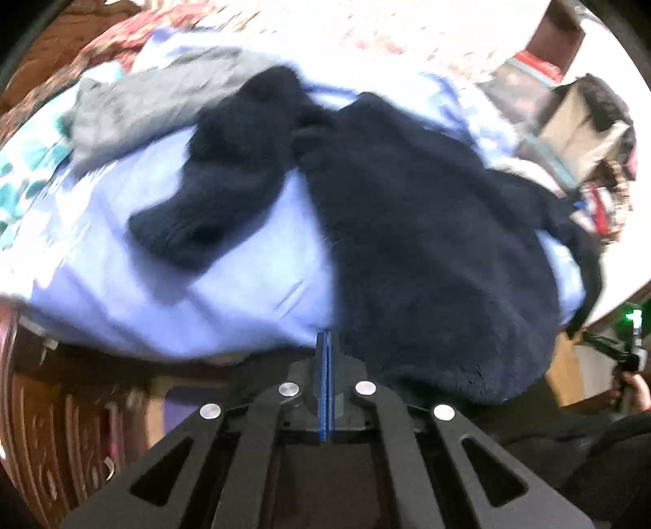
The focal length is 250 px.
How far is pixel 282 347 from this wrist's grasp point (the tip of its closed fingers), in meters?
0.092

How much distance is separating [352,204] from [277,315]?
134 millimetres

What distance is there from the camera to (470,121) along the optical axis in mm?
639

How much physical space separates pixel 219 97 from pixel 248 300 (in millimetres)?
385

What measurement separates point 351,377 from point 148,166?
353 mm

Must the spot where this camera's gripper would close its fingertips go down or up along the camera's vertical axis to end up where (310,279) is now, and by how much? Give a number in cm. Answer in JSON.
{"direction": "up", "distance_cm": 3.3}

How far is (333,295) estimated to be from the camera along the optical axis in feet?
0.743

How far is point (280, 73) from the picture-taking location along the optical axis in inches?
9.49

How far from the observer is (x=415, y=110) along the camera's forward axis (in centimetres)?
60.0

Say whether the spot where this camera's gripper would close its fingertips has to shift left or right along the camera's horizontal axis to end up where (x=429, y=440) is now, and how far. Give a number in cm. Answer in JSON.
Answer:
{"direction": "right", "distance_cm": 3.2}

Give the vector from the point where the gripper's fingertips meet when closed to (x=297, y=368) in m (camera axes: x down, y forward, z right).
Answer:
(0.002, -0.036, -0.011)

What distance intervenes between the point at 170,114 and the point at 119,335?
1.097 feet

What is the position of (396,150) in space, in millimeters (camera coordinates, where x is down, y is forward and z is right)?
(-158, 276, 89)

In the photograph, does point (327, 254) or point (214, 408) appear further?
point (327, 254)

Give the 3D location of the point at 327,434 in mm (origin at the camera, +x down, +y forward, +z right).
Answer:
(49, 66, 1)

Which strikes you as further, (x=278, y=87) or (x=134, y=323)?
(x=278, y=87)

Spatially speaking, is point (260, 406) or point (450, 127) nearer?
point (260, 406)

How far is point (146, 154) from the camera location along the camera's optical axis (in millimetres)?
264

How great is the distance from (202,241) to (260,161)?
0.090 m

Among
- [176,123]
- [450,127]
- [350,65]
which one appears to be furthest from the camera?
[450,127]

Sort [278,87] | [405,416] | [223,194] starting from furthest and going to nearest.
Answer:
1. [278,87]
2. [223,194]
3. [405,416]

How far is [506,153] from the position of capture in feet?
2.449

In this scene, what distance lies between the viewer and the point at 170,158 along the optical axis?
0.883 ft

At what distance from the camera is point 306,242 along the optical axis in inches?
9.52

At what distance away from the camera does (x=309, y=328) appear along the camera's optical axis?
21.4 cm

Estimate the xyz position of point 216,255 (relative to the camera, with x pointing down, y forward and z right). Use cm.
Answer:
(-1.9, 20.7, -9.7)

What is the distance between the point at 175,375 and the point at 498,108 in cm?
197.2
